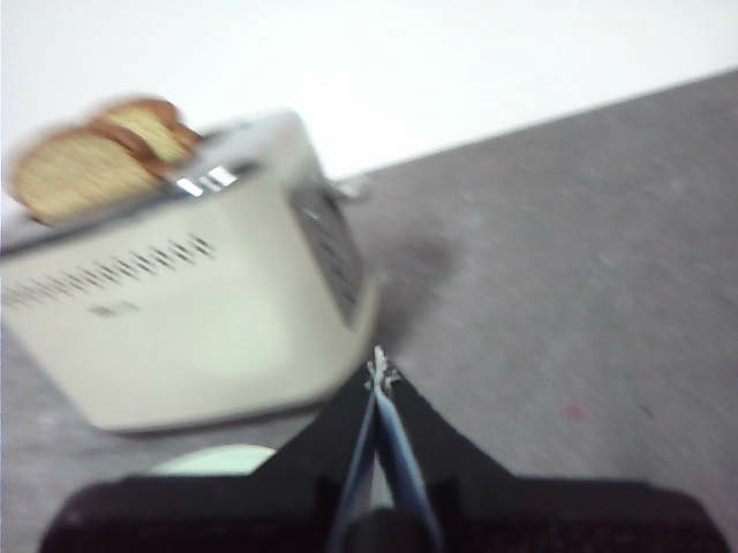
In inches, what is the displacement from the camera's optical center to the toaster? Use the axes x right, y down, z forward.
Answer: (-4.1, 0.6, 12.7)
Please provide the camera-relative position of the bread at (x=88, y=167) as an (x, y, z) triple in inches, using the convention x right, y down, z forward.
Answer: (-6.9, -2.6, 12.5)
